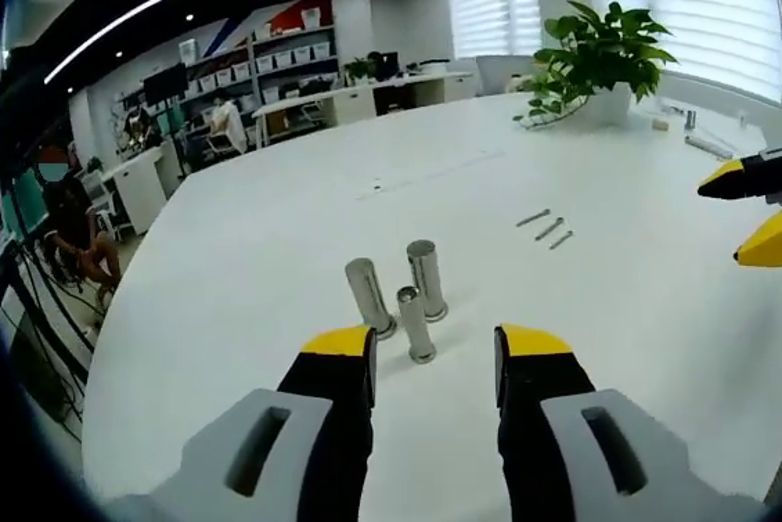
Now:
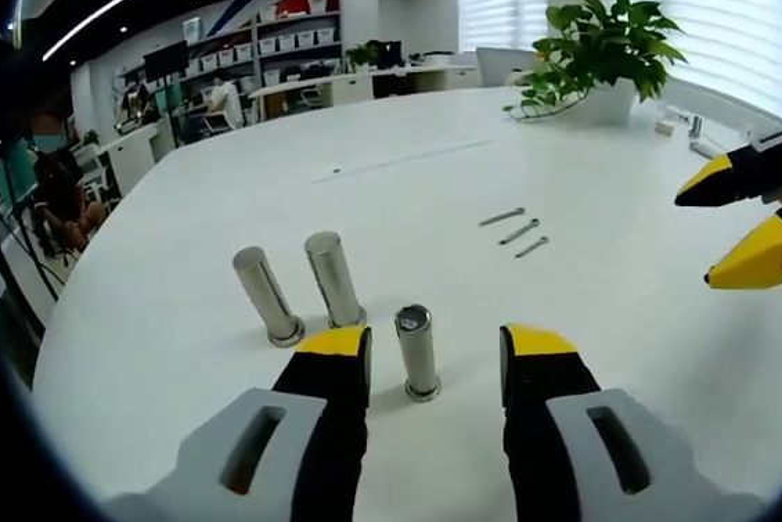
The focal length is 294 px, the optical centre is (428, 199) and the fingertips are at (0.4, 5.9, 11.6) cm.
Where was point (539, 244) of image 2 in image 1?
[566, 237]
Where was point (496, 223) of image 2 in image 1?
[529, 223]
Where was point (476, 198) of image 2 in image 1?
[506, 203]
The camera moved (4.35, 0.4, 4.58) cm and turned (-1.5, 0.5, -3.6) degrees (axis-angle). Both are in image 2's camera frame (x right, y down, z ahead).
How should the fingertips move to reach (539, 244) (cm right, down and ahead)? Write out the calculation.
In image 1: (566, 237)
Lens distortion: too large to triangulate
Estimated depth ≈ 23.8 cm
Right of the camera ≈ 9.5 cm
Down from the camera ≈ 3.8 cm
From the fingertips = (right, down, depth) - fingertips = (9.5, 3.8, 23.8) - (0.4, 5.9, 11.6) = (9.1, -2.1, 12.2) cm
Between the fingers? no
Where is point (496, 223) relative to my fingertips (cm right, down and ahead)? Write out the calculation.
In image 1: (529, 223)
Lens distortion: too large to triangulate
Estimated depth ≈ 27.0 cm
Right of the camera ≈ 6.4 cm
Down from the camera ≈ 2.3 cm
From the fingertips = (right, down, depth) - fingertips = (6.4, 2.3, 27.0) - (0.4, 5.9, 11.6) = (6.0, -3.6, 15.4) cm
Between the fingers? no
